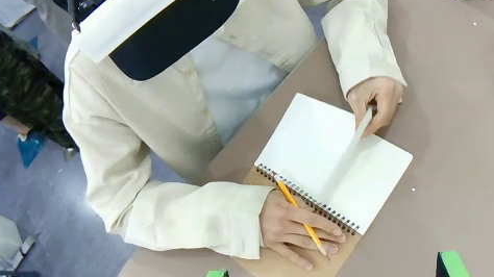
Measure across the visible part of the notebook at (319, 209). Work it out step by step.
Actual size: about 20.5 cm
Opposite edges: (253, 166), (362, 236)
Apparent size = sqrt((362 - 253)^2 + (236 - 166)^2) = 130 px
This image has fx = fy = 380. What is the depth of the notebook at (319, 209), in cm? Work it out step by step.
Distance = focal length * actual size / apparent size = 380 * 20.5 / 130 = 59.9 cm
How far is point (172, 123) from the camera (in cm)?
58.8
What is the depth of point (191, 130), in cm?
62.4
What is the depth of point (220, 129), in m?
0.674
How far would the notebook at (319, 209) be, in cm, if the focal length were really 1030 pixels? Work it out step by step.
Distance = focal length * actual size / apparent size = 1030 * 20.5 / 130 = 162.4 cm
